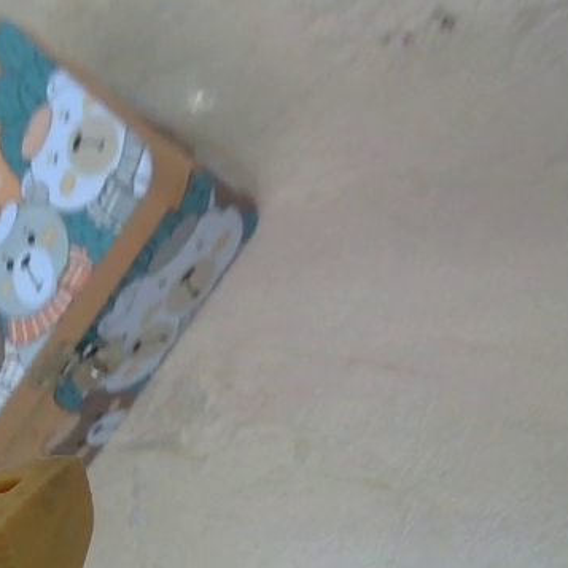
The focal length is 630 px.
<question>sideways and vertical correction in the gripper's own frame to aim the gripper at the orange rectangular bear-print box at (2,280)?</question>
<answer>left 12.6 cm, down 3.9 cm</answer>
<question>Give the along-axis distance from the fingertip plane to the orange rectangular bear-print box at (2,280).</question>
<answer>around 13.5 cm</answer>
